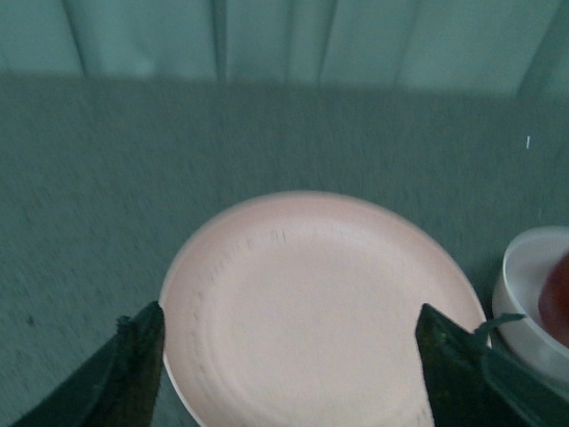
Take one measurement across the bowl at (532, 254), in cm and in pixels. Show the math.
Physical size: about 10.9 cm
Edge pixels: (535, 228), (535, 369)
Size in the image = 369 - 228 = 141 px
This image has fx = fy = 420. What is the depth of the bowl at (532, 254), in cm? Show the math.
Depth = focal length * physical size / size in the image = 420 * 10.9 / 141 = 32.5 cm
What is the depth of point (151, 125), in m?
0.485
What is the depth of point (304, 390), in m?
0.274
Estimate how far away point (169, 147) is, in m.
0.457
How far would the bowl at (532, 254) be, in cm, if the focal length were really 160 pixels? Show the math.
Depth = focal length * physical size / size in the image = 160 * 10.9 / 141 = 12.4 cm
